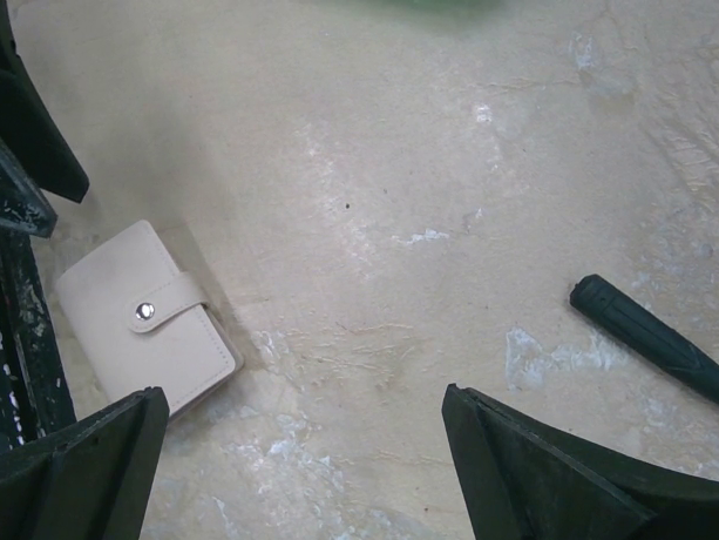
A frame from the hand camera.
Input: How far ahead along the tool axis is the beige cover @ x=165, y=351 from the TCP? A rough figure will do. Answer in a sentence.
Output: For the fingertips to be even with the beige cover, the arm must advance 10 cm.
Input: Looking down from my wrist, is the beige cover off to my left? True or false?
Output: true
